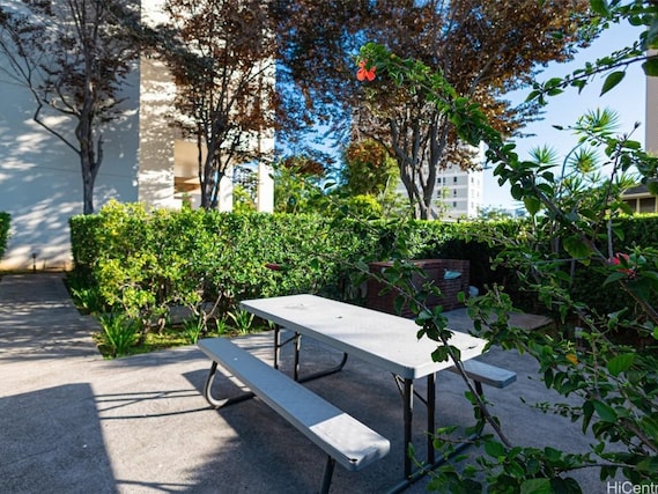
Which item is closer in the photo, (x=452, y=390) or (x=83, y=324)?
(x=452, y=390)

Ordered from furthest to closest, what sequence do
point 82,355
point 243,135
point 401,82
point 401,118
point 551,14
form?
point 243,135
point 401,118
point 551,14
point 82,355
point 401,82

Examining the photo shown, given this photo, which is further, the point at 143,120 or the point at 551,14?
the point at 143,120

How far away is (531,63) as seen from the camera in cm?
913

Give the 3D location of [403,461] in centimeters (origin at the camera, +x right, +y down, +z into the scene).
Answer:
(48, 138, 243)

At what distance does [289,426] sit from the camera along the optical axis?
285 cm

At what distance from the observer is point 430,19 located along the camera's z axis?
29.3 feet

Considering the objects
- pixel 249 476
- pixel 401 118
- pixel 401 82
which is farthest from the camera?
pixel 401 118

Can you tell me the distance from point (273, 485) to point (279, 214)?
13.6 feet

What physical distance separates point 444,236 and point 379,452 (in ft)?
23.5

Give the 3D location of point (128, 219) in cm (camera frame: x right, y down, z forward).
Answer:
(-273, -38, 517)

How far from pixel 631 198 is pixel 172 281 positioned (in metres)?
16.0

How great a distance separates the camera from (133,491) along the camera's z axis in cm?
210

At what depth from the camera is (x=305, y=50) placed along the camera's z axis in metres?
9.93

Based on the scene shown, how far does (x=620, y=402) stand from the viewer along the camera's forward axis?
35.5 inches

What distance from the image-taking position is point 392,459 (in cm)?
245

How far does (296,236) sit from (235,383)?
2730mm

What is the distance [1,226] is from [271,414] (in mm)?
9575

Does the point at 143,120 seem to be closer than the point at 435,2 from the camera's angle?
No

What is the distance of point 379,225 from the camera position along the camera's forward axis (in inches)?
80.1

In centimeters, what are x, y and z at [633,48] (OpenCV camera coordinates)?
(72, -47, 89)

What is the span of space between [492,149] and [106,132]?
14333mm

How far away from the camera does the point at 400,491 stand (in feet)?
7.01
